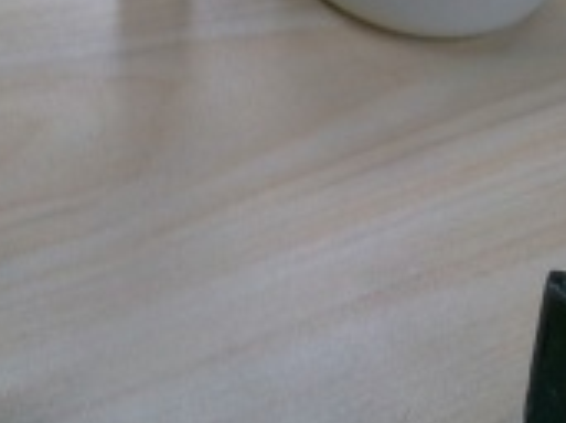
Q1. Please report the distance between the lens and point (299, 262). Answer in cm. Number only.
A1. 13.8

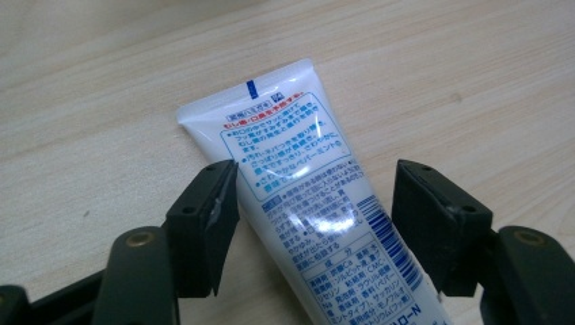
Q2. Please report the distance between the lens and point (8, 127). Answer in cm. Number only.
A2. 11.3

